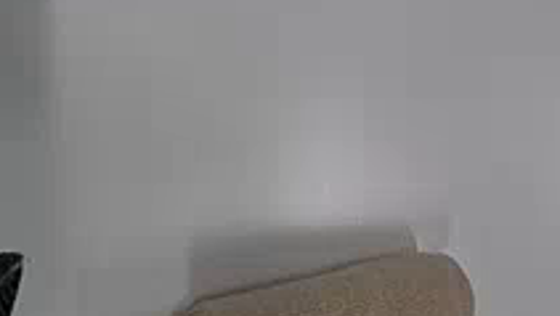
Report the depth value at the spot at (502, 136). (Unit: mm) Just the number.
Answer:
368
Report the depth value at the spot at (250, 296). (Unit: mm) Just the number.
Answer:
285
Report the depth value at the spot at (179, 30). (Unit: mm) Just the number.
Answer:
228
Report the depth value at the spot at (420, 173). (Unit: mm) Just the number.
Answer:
338
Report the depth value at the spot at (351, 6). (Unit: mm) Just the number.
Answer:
270
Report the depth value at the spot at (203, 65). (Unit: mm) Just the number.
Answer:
239
